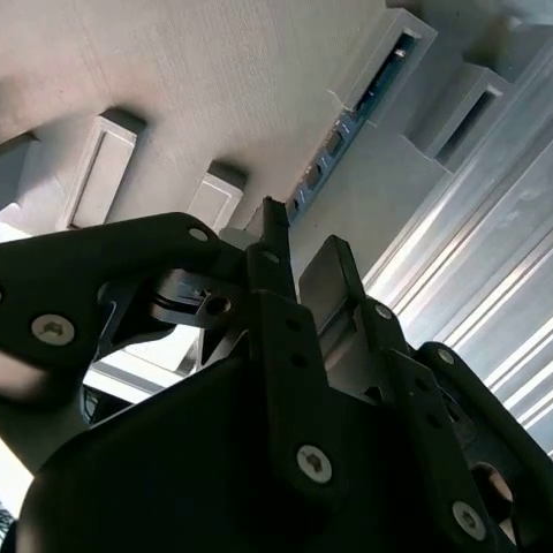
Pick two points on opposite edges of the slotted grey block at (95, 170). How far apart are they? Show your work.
Actual span ≈ 1.7 cm
Endpoints: (80, 164), (121, 182)
Span in the image = √((121 - 80)² + (182 - 164)²) = 45 px
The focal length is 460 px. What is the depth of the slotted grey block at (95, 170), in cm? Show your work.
Depth = focal length × actual span / span in the image = 460 × 1.7 / 45 = 17.4 cm
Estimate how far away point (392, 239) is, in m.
0.214
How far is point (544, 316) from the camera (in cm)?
23.9
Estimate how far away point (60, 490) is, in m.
0.054
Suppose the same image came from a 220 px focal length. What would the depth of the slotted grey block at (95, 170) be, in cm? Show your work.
Depth = focal length × actual span / span in the image = 220 × 1.7 / 45 = 8.3 cm
